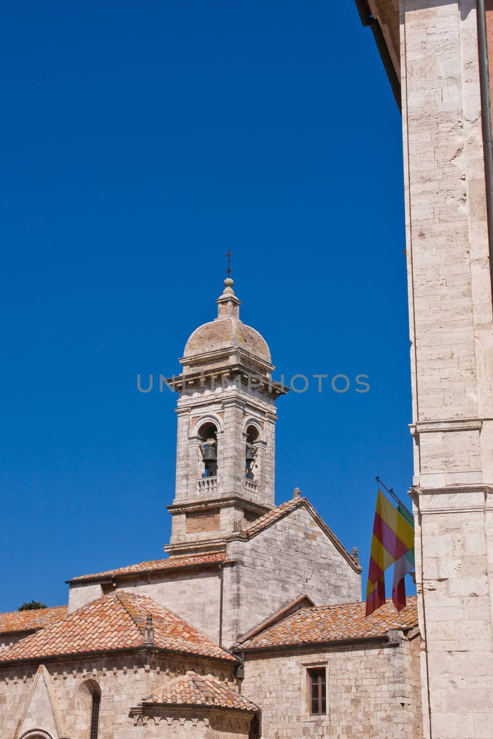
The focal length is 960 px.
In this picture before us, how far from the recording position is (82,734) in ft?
74.2

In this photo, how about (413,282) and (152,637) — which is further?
(152,637)

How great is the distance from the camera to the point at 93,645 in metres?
23.3

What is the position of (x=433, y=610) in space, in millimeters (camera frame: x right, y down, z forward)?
(1912, 2467, 9759)

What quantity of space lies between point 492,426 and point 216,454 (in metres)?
22.1

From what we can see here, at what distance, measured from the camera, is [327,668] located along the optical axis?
76.0 ft

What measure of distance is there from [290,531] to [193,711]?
8.49 metres

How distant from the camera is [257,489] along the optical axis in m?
31.9

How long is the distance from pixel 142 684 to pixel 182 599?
520 cm

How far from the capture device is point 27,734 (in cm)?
2330

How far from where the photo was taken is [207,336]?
34149 millimetres

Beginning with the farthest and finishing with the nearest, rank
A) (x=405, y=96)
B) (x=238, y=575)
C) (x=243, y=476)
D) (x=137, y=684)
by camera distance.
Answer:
(x=243, y=476), (x=238, y=575), (x=137, y=684), (x=405, y=96)

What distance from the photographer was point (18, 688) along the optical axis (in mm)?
24419

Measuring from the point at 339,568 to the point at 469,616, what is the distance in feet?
70.9

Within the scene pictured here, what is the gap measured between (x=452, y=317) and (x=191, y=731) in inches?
557

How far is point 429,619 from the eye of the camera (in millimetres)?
9766

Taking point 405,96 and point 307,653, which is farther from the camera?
point 307,653

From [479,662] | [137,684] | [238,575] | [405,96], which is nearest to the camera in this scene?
[479,662]

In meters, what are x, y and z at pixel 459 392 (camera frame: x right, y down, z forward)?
(2.31, 0.25, 10.38)

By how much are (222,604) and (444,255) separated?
17.4 meters

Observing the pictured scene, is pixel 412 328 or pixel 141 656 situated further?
pixel 141 656

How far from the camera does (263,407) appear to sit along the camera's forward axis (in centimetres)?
3314

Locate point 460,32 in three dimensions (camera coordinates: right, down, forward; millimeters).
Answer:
(2601, -4096, 11693)
